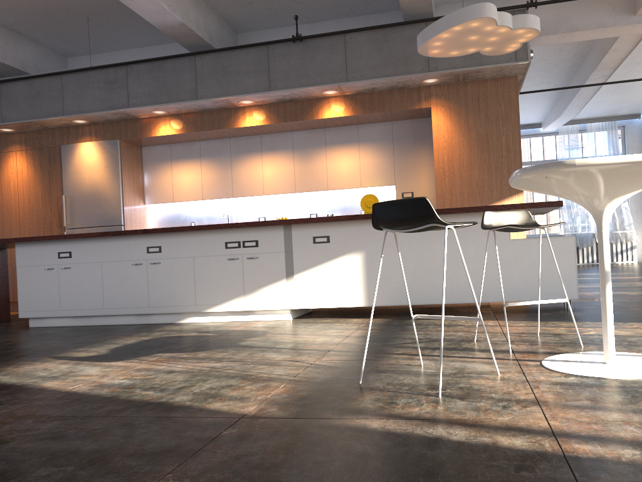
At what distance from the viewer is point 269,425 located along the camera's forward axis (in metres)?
1.99

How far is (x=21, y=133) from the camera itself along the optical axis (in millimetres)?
8388

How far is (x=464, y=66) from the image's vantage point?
6.55 metres

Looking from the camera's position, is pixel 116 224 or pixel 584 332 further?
pixel 116 224

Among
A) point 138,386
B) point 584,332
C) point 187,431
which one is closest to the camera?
point 187,431

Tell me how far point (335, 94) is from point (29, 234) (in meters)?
5.09

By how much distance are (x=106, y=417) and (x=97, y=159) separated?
6.72 metres

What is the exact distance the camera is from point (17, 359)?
3.79 metres

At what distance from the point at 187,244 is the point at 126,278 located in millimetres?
756

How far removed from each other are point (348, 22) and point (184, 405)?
6851 millimetres

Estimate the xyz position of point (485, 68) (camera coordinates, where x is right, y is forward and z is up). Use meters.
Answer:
(1.66, 6.55, 2.18)

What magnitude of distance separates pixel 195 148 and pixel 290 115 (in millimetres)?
1782

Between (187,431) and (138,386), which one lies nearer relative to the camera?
(187,431)

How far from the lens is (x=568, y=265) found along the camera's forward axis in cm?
481

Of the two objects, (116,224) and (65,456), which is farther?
(116,224)

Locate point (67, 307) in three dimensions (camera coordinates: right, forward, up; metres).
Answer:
(-2.91, 5.83, -0.57)

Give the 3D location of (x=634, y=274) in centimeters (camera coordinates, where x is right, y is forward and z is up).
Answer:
(502, 961, -37)

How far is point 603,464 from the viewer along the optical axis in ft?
4.87

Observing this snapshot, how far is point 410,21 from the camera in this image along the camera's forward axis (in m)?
6.58

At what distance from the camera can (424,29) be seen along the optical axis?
547 centimetres

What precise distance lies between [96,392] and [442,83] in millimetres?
5785

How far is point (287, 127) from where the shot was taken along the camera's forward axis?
7832 millimetres

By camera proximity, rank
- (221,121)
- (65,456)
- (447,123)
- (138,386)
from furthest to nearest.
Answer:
1. (221,121)
2. (447,123)
3. (138,386)
4. (65,456)
